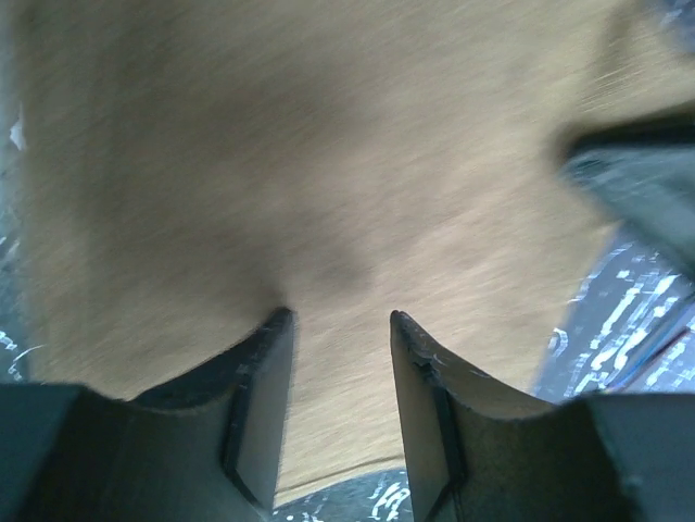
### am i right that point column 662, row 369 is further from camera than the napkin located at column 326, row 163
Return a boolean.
true

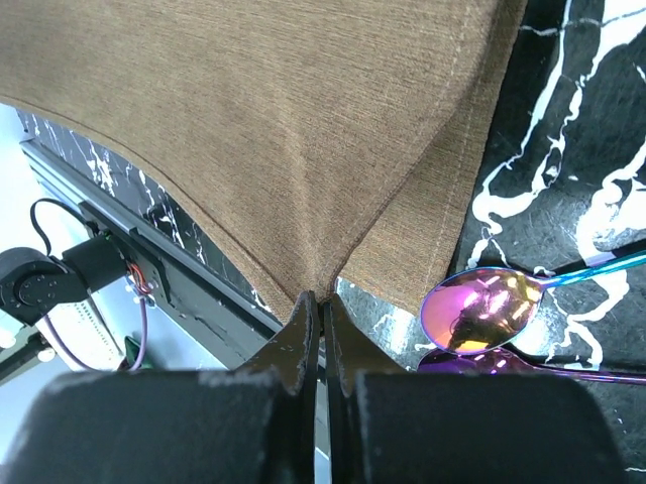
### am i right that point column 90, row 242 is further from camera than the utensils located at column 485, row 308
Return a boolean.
true

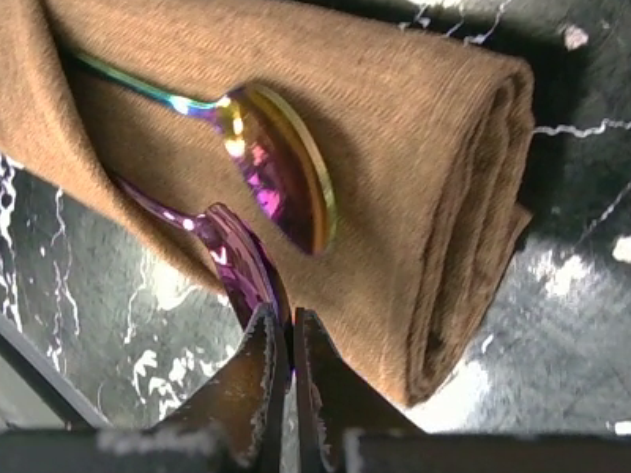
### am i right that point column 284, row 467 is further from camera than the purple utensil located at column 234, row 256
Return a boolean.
false

